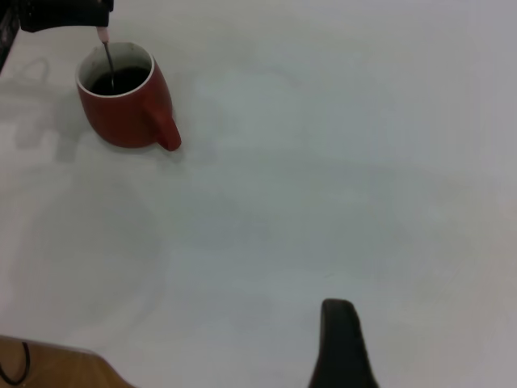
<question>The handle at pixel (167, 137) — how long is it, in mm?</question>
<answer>It's about 51 mm long.</answer>
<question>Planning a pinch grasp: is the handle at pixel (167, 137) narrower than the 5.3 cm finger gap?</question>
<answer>yes</answer>
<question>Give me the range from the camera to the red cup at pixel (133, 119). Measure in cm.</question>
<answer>Somewhere near 53.6 cm.</answer>
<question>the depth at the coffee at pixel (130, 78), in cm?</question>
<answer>57.2 cm from the camera.</answer>
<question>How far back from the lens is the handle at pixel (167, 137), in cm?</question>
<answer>The handle at pixel (167, 137) sits about 54.2 cm away.</answer>
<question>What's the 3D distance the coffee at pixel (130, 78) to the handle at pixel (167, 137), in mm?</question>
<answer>approx 90 mm</answer>
